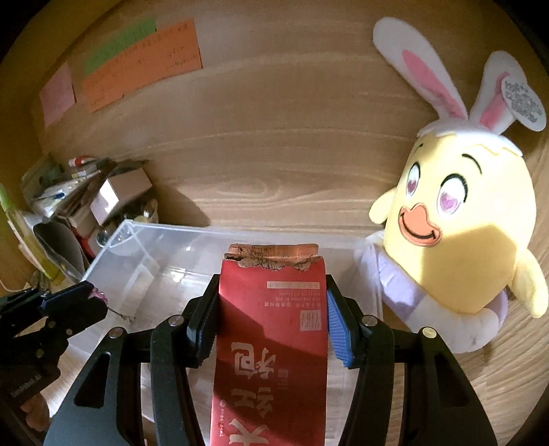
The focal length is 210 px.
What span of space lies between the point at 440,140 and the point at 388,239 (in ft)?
0.31

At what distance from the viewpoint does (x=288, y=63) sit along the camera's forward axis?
6.04 inches

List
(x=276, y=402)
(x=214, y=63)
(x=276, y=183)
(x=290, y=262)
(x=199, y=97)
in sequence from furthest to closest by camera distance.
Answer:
(x=276, y=183) → (x=199, y=97) → (x=214, y=63) → (x=290, y=262) → (x=276, y=402)

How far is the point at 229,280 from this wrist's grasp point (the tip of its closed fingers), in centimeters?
3.6

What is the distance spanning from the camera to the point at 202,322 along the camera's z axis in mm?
77

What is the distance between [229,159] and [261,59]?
0.12 meters

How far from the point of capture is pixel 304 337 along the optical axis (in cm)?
8.8

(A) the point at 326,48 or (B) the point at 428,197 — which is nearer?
(B) the point at 428,197

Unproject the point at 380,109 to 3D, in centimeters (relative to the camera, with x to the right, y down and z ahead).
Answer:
(10.8, -11.6, 16.5)

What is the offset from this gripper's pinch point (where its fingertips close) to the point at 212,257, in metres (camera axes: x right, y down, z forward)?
(-0.060, -0.006, 0.078)

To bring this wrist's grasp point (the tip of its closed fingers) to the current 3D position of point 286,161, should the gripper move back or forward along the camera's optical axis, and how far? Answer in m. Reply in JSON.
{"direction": "forward", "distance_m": 0.097}

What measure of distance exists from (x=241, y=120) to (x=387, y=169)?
169mm

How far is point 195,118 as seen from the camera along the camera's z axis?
0.20 m

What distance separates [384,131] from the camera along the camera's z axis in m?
0.18

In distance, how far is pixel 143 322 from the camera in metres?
0.19

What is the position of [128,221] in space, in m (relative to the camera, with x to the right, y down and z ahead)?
(-0.162, -0.006, 0.202)

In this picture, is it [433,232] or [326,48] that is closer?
[433,232]

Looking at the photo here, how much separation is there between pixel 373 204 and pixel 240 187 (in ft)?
0.55

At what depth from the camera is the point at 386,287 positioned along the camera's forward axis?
0.13 meters

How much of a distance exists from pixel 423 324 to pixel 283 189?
20.5cm

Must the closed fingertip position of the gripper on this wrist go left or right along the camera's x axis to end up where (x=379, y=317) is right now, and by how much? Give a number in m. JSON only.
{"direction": "right", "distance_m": 0.066}

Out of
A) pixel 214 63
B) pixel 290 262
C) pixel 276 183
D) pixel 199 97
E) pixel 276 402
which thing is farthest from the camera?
pixel 276 183

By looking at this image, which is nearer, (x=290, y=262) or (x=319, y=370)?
(x=319, y=370)

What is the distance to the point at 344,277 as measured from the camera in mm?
188

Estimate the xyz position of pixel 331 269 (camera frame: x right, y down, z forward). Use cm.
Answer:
(5.6, 4.0, 18.9)

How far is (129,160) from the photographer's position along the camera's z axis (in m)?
0.25

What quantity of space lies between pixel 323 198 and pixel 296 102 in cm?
11.8
